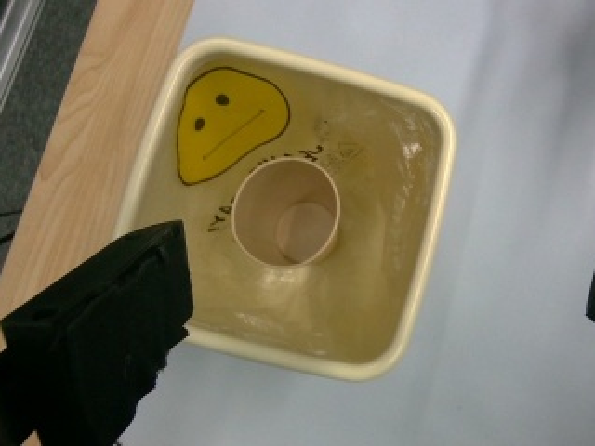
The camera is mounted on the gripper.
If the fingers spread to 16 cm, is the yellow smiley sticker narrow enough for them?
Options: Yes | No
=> Yes
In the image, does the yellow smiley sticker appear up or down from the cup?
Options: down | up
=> up
